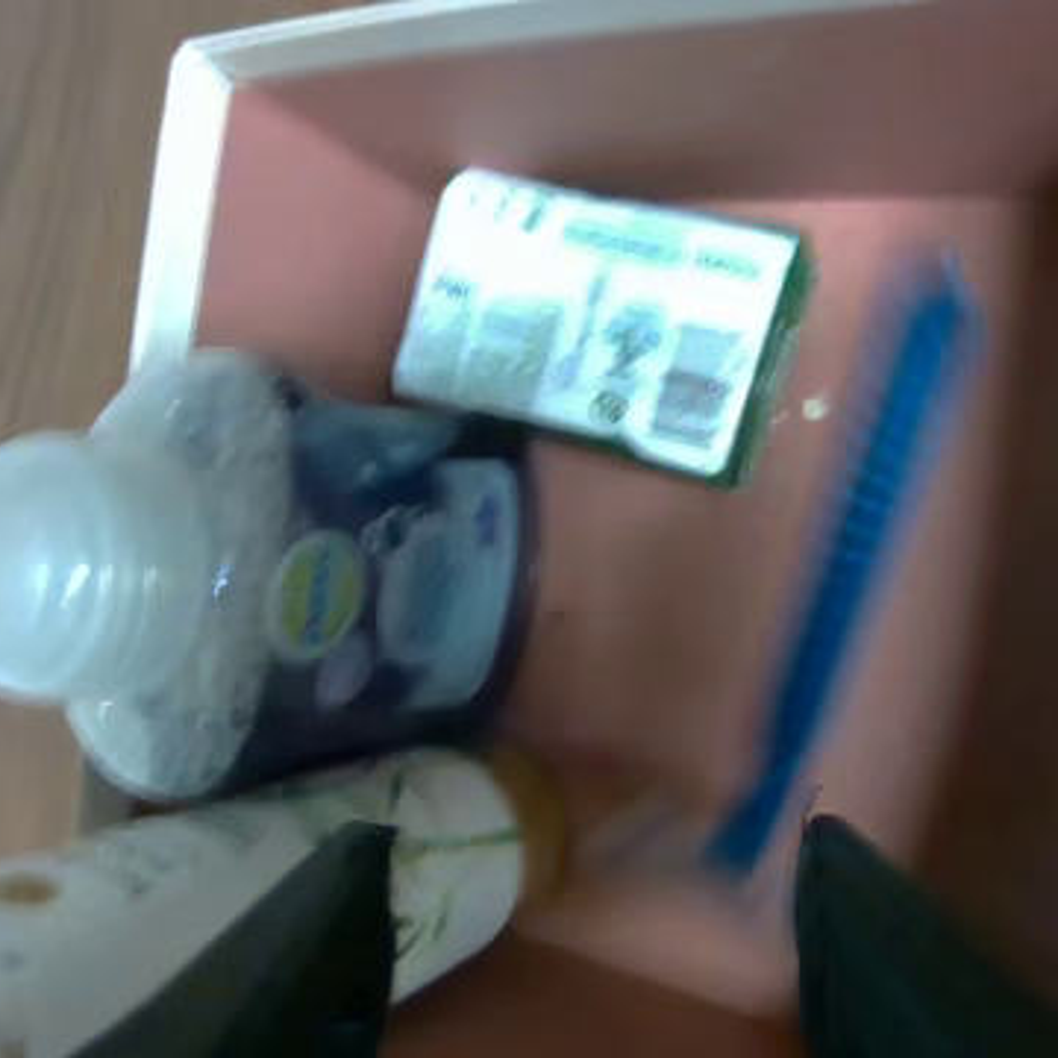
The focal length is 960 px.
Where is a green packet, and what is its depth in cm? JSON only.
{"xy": [606, 312], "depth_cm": 20.9}
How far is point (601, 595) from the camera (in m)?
0.237
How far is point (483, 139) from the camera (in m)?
0.204
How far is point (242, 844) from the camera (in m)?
0.160
